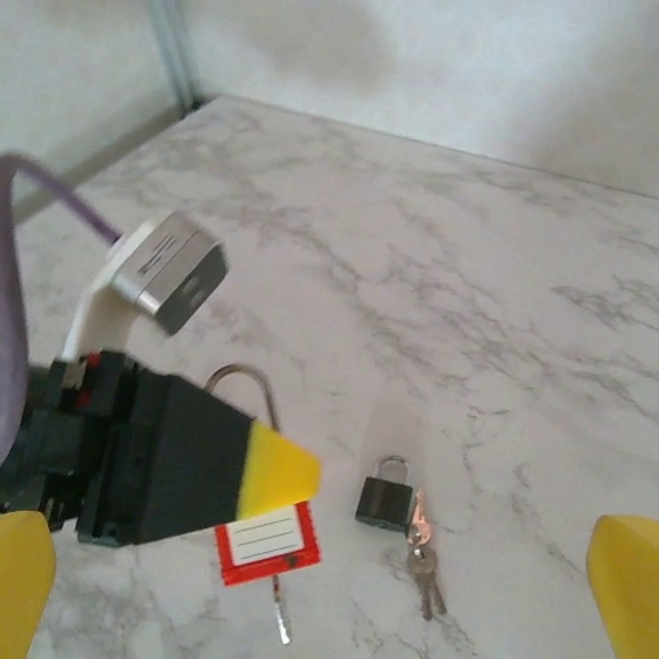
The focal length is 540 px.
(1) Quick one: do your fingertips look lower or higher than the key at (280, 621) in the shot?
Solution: Higher.
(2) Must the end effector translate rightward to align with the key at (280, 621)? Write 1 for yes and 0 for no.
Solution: 0
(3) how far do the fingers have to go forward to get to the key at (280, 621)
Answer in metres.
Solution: Roughly 0.144 metres.
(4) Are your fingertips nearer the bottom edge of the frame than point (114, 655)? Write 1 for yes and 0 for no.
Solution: 0.
